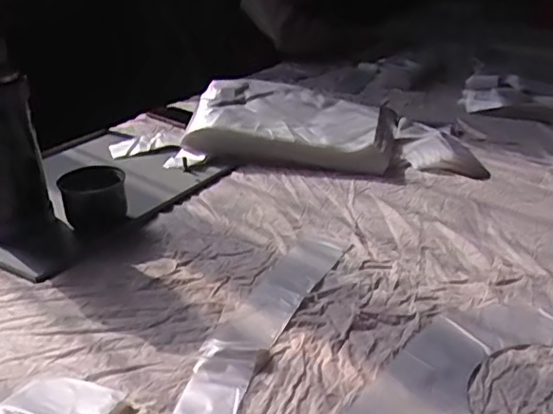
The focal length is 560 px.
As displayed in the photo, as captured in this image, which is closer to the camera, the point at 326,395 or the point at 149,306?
the point at 326,395

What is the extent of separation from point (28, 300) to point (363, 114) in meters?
0.669

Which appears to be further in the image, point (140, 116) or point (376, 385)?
point (140, 116)

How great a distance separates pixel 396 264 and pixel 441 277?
5.7cm

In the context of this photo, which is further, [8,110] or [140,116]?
[140,116]

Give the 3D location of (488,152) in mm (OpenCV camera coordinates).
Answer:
(399, -103, 1053)

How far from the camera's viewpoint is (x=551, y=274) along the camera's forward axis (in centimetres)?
68.4

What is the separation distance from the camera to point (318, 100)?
1108 millimetres

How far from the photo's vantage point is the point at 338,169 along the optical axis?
37.42 inches

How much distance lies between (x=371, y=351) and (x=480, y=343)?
0.117 meters

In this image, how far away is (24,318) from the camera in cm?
61.8

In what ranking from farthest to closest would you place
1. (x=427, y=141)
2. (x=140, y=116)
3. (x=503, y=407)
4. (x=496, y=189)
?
(x=140, y=116), (x=427, y=141), (x=496, y=189), (x=503, y=407)

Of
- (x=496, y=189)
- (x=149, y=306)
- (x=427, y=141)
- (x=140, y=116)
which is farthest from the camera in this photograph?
(x=140, y=116)

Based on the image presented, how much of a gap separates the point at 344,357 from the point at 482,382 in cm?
13.1

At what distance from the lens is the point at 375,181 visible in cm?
93.3

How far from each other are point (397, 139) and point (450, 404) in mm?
621

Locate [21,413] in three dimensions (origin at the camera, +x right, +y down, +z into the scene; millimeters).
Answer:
(-213, 172, 467)

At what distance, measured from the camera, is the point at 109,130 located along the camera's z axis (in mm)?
1157

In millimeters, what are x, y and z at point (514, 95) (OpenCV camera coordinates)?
(520, -244, 1224)

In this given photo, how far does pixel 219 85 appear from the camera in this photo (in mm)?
1082

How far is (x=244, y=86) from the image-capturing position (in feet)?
3.639

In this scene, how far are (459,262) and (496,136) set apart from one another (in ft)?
1.717

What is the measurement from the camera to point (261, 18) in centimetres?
184.6
